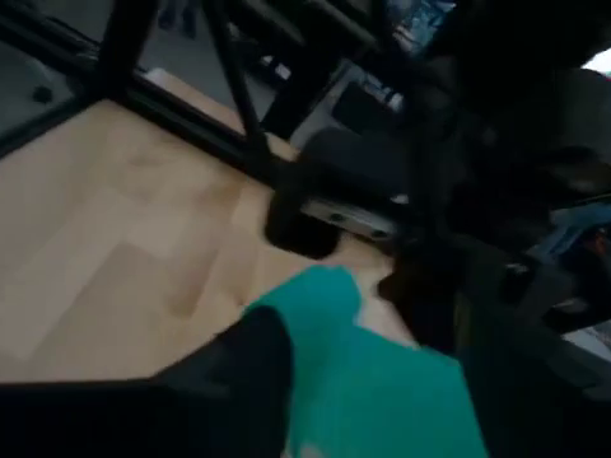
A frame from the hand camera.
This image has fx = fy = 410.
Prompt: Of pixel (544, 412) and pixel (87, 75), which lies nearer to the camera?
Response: Pixel (544, 412)

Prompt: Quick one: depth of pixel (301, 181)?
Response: 152 mm

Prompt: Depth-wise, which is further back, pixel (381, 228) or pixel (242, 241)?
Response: Pixel (242, 241)

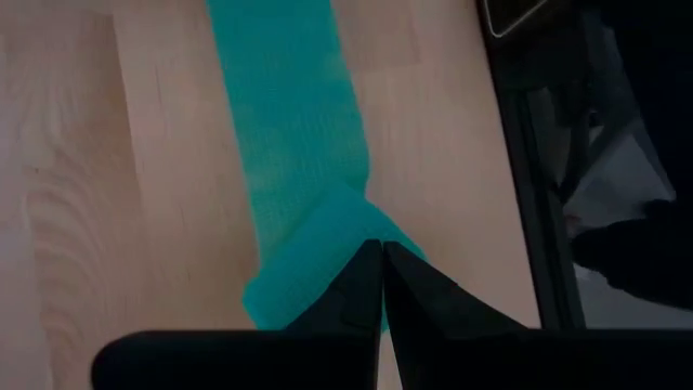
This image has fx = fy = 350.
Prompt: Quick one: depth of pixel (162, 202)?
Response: 140 mm

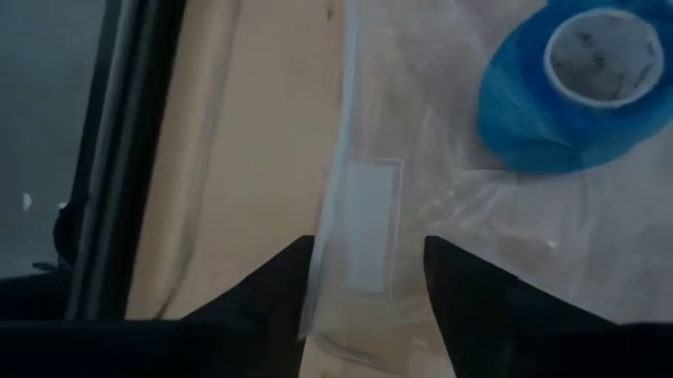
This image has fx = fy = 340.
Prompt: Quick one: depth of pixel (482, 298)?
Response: 71 mm

